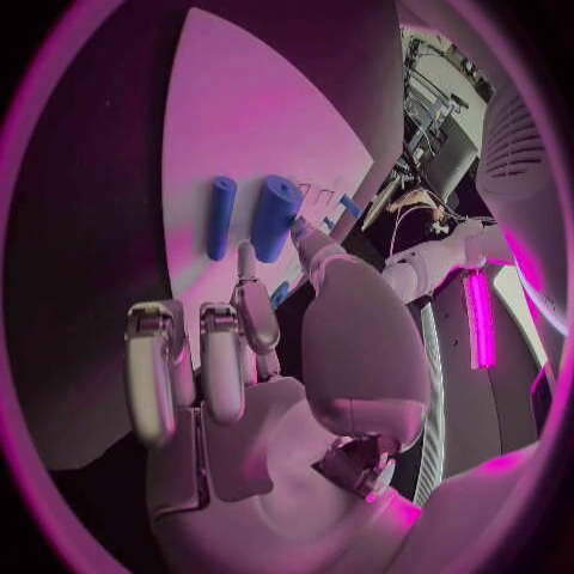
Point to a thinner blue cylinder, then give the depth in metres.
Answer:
(220, 215), 0.092 metres

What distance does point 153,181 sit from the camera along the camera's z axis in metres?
0.062

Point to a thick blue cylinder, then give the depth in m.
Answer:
[276, 215], 0.121 m

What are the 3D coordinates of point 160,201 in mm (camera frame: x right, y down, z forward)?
(-69, -39, 71)

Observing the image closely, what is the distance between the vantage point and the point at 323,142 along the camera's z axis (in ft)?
0.440

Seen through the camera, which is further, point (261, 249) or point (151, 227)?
point (261, 249)

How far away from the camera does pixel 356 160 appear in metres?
0.215

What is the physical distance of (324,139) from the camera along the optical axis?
13.2 centimetres

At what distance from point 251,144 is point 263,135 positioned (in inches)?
0.40

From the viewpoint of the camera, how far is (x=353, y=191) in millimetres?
308

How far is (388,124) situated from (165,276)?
0.387 metres

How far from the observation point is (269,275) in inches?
10.73

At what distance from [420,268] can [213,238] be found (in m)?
0.459

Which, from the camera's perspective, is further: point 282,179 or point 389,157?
point 389,157

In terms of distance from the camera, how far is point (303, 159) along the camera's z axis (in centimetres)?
13.4

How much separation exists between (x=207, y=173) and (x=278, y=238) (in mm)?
73

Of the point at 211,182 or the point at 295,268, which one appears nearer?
the point at 211,182

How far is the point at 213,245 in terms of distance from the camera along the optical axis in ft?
0.351

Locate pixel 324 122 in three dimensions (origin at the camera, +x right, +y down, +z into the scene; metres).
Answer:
(0.038, -0.120, 0.115)
